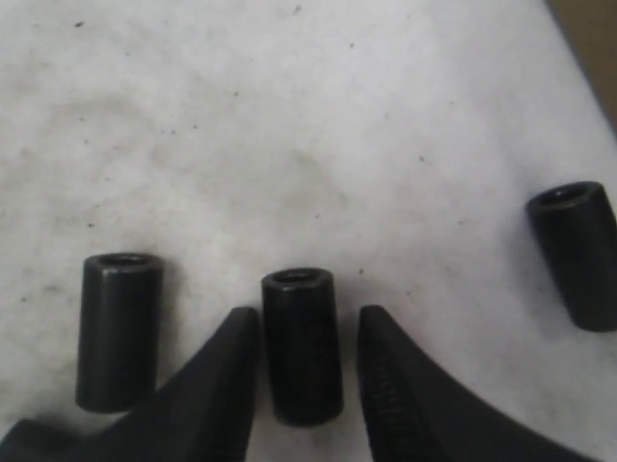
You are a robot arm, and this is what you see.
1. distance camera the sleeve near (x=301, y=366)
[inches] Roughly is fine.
4 in
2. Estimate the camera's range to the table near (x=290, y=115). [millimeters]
119 mm
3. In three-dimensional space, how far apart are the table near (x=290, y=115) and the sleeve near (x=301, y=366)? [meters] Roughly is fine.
0.06 m
